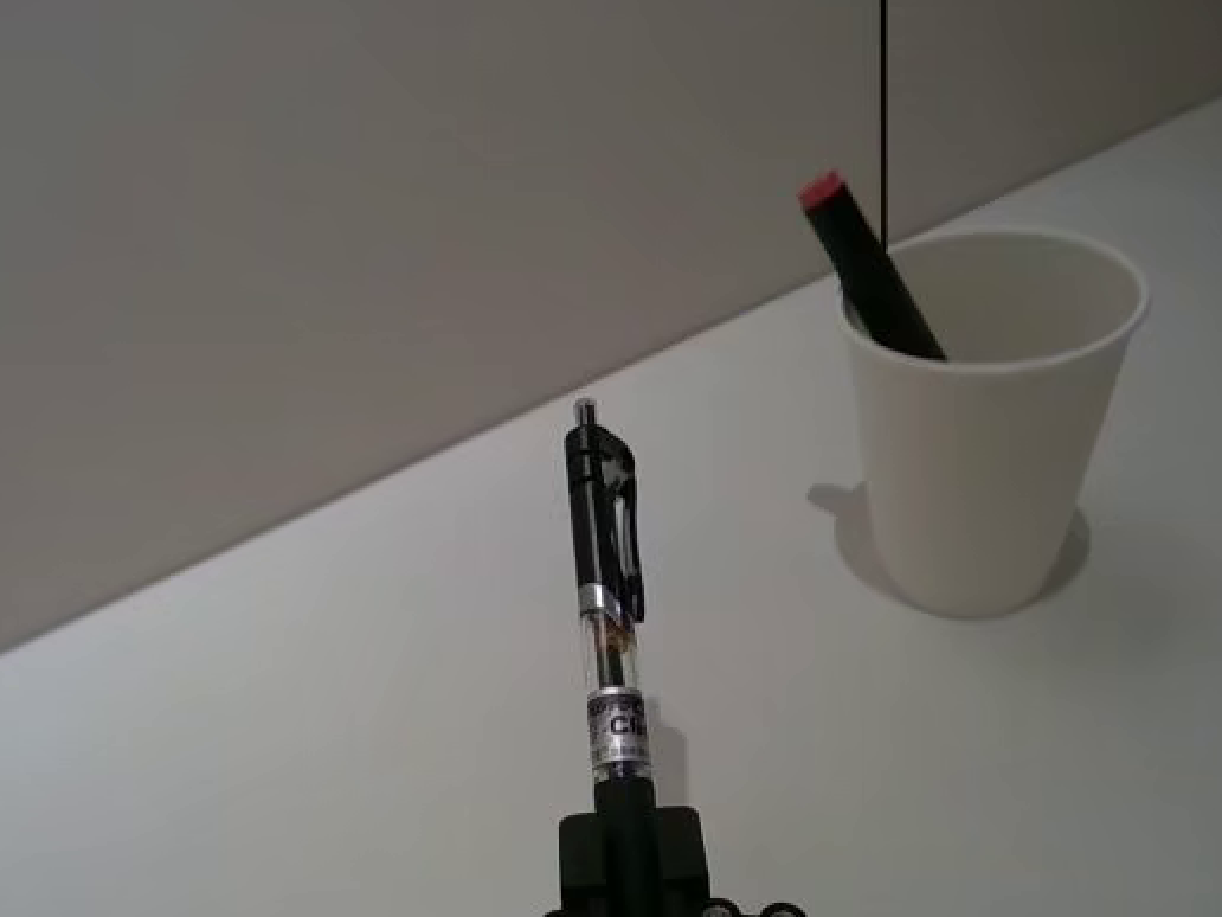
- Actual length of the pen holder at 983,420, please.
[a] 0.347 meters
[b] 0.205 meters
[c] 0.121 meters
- c
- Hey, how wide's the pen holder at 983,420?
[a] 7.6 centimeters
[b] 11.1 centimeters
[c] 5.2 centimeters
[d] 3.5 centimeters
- a
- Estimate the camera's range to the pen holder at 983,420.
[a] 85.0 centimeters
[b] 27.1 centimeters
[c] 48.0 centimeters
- b
